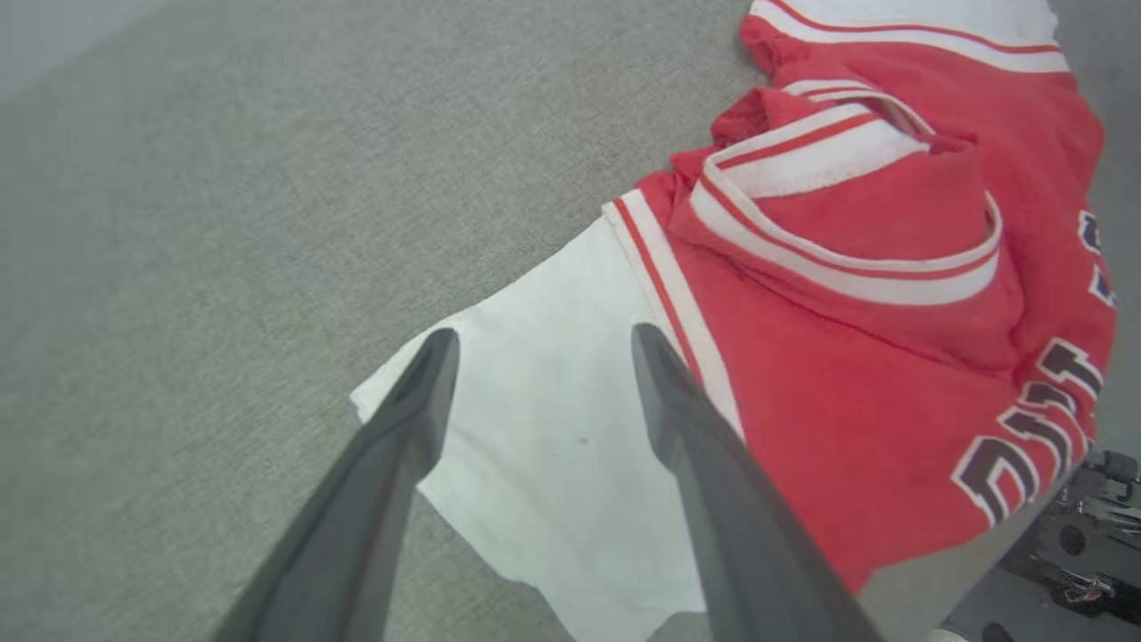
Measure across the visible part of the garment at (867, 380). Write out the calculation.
Actual size: about 16.6 cm
Endpoints: (654, 173), (1006, 515)
Size in pixels = sqrt((1006 - 654)^2 + (515 - 173)^2) = 491 px
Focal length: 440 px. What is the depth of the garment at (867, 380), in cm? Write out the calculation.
Depth = focal length * actual size / size in pixels = 440 * 16.6 / 491 = 14.9 cm
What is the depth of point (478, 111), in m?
0.201
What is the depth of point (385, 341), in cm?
17.1
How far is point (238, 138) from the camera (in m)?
0.200
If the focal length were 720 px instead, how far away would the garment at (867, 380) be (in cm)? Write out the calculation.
Depth = focal length * actual size / size in pixels = 720 * 16.6 / 491 = 24.3 cm
